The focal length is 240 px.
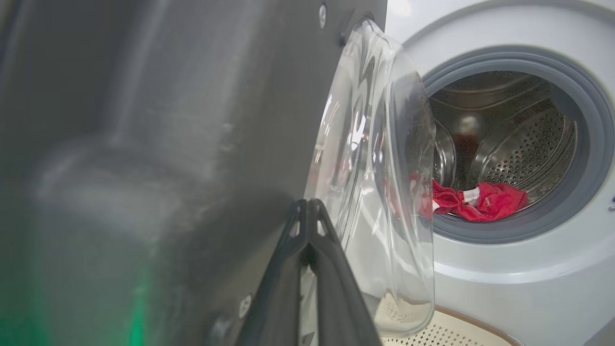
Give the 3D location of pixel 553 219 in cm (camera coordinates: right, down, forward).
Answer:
(39.7, 8.0, 35.8)

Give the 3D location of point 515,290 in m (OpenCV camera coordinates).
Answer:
(0.378, 0.220, 0.407)

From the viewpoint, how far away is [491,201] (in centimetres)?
45.5

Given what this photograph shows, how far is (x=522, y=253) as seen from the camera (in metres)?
0.397

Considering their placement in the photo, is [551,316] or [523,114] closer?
[551,316]

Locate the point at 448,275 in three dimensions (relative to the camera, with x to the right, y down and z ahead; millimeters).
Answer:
(284, 213, 461)

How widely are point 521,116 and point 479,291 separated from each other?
423 millimetres

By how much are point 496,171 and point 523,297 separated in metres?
0.329

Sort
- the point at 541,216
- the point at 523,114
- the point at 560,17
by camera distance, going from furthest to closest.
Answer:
the point at 523,114
the point at 541,216
the point at 560,17

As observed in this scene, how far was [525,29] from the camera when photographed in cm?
29.2

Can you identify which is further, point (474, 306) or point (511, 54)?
point (474, 306)

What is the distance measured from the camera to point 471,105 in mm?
583

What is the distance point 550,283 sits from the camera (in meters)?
0.373

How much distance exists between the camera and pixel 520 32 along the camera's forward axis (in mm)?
297

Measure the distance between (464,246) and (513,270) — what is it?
8.7cm

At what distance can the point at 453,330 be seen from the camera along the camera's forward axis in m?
0.479

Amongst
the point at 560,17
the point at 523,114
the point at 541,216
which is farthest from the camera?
the point at 523,114

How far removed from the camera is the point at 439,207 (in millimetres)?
479

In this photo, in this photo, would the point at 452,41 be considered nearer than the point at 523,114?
Yes

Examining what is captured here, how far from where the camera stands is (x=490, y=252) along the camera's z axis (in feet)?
1.389

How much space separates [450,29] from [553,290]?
466 mm

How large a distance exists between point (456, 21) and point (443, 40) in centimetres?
2.8

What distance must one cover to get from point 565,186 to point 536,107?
0.274 metres
